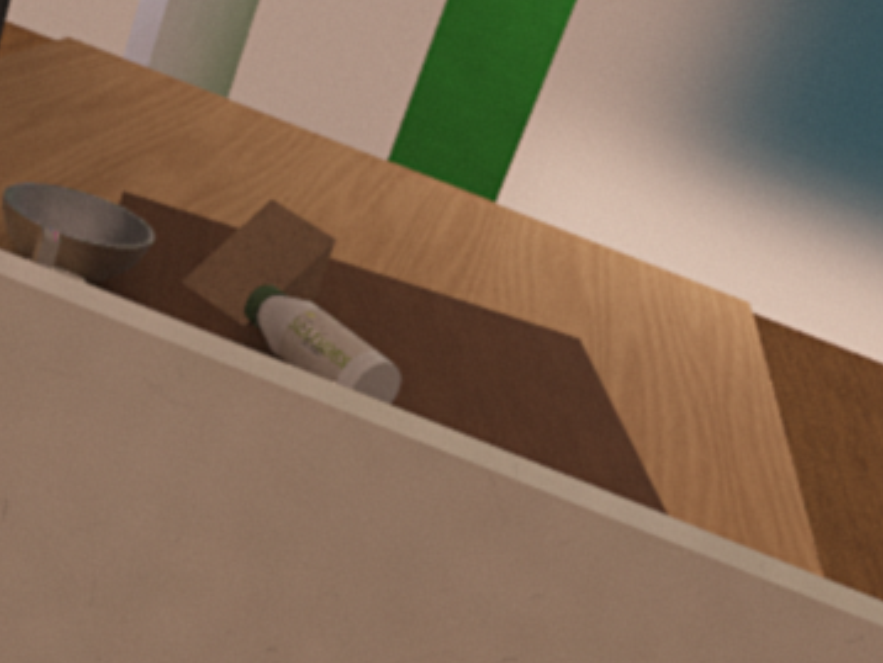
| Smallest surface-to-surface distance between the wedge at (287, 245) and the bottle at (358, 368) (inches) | 0.3 inches |
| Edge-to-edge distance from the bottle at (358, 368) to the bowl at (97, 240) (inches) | 3.0 inches |
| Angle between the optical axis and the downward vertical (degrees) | 73° |
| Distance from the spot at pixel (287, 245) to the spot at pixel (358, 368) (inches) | 6.8 inches |
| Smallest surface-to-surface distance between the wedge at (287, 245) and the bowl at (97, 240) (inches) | 2.0 inches |
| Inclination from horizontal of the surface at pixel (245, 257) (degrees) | 46° |
